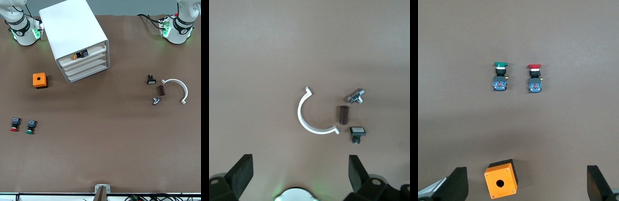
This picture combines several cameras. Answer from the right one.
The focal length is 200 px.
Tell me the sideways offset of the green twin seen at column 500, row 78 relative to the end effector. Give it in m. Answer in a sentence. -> The sideways correction needed to align the end effector with the green twin seen at column 500, row 78 is 0.097 meters to the left.
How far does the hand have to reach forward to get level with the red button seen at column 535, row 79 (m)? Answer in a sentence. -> Ignoring sideways offset, the red button seen at column 535, row 79 is ahead of the fingertips along the gripper's pointing direction by 0.411 meters.
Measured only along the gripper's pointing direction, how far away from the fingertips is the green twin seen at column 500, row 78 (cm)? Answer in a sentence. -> Looking down the gripper's axis, the fingertips are behind the green twin seen at column 500, row 78 by 41.2 centimeters.
